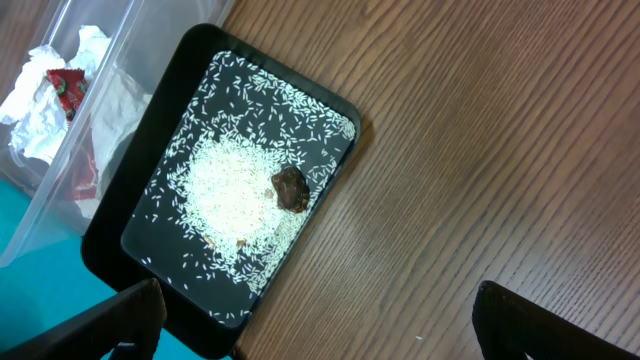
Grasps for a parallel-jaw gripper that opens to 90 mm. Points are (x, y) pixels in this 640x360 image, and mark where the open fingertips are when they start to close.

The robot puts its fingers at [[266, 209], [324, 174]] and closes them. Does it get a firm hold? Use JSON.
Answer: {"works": true}

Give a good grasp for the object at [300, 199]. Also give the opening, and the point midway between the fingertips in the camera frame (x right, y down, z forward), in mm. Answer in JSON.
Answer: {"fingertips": [[274, 201], [312, 178]], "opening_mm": 44, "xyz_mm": [-23, 11, 316]}

